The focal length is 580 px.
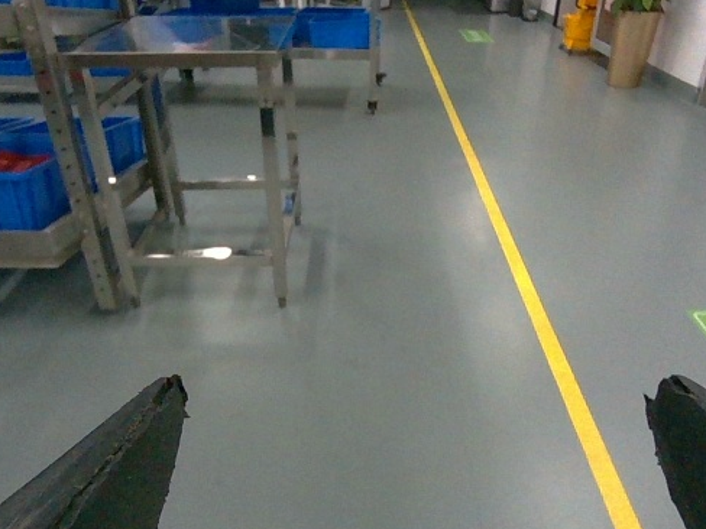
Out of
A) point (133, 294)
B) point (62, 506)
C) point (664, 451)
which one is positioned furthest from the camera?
point (133, 294)

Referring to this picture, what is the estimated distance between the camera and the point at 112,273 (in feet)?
5.854

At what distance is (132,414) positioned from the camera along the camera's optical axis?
3.41 inches

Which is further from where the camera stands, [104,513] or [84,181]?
[84,181]

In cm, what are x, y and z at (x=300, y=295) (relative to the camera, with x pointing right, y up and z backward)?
(-17.2, -10.1, -190.0)

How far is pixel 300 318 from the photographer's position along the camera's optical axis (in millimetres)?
1787

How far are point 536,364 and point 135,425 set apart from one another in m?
1.630

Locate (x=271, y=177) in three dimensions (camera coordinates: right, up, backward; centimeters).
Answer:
(-22.5, 24.1, -160.1)

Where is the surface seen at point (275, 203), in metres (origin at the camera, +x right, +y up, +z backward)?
(-0.219, 0.174, -1.648)

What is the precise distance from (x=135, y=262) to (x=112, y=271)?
0.103m

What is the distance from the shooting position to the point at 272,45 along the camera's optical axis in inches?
58.86

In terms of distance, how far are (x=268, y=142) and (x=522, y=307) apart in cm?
94.1

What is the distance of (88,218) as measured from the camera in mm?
1630

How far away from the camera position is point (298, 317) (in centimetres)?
179.5

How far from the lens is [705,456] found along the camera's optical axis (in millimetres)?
85

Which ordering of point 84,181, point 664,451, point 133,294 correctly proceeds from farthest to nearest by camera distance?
point 133,294
point 84,181
point 664,451

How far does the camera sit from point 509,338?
66.87 inches

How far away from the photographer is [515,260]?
82.34 inches

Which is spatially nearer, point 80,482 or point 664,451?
point 80,482

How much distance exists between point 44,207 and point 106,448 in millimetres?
1698

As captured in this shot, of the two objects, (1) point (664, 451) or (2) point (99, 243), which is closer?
(1) point (664, 451)

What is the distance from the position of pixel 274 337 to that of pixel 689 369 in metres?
1.169

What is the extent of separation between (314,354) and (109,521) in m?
1.582
